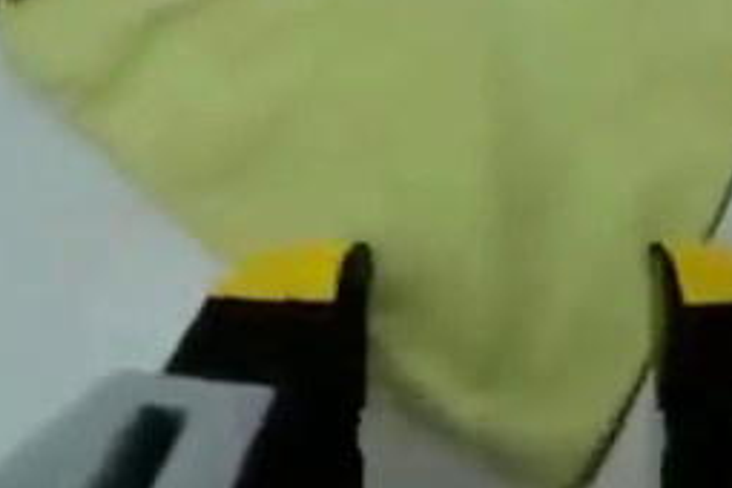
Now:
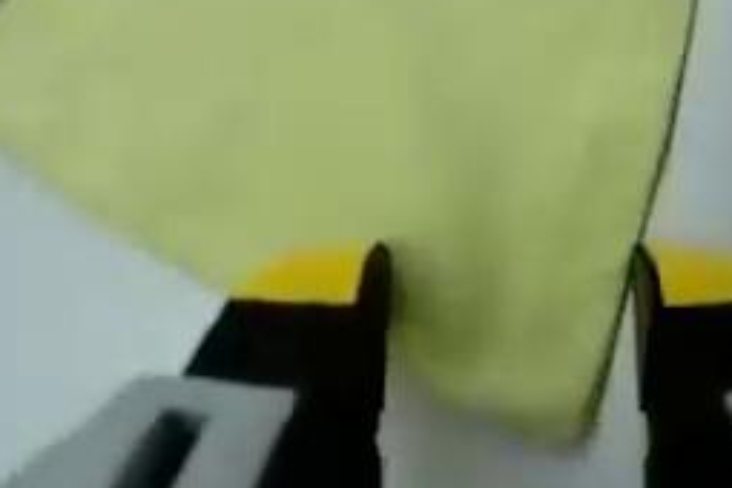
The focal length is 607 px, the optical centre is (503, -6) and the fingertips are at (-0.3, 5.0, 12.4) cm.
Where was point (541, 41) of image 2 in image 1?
[617, 82]
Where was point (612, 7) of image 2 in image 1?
[693, 62]
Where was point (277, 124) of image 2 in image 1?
[338, 122]
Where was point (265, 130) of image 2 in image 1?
[326, 125]
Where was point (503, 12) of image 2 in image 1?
[585, 50]
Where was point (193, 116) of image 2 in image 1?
[256, 100]
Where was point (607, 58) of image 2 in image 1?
[680, 108]
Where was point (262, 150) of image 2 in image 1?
[319, 144]
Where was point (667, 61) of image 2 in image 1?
out of view
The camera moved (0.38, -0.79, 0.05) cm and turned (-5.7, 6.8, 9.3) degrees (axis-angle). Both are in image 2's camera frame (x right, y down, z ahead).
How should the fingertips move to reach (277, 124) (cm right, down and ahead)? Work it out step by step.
Same point in image 1: (338, 122)
Lens distortion: too large to triangulate
Depth ≈ 14.6 cm
Right of the camera ≈ -5.8 cm
Down from the camera ≈ 3.4 cm
From the fingertips = (right, down, depth) - fingertips = (-5.8, 3.4, 14.6) - (-0.3, 5.0, 12.4) = (-5.5, -1.6, 2.2) cm
Between the fingers? no
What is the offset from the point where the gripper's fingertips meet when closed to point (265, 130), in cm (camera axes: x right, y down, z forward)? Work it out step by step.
Same point in image 1: (326, 125)
Lens distortion: too large to triangulate
Depth ≈ 14.5 cm
Right of the camera ≈ -6.1 cm
Down from the camera ≈ 3.5 cm
From the fingertips = (right, down, depth) - fingertips = (-6.1, 3.5, 14.5) - (-0.3, 5.0, 12.4) = (-5.8, -1.5, 2.1) cm
Between the fingers? no
